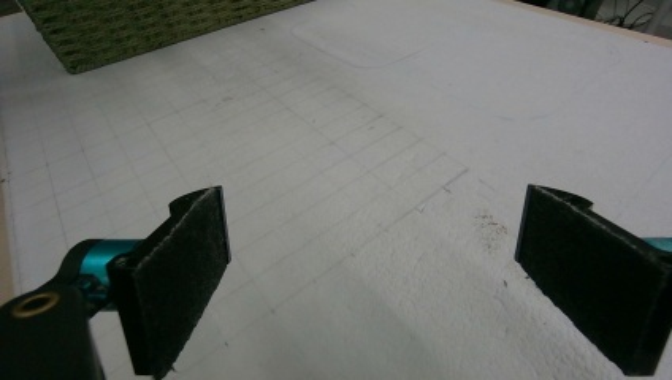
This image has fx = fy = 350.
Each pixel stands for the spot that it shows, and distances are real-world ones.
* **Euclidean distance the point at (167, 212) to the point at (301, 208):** 8.2 cm
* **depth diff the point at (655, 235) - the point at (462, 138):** -6.3 cm
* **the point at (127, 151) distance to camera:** 25.2 cm
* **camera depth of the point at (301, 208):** 20.3 cm
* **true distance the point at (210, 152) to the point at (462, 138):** 17.7 cm
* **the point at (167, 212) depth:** 20.7 cm
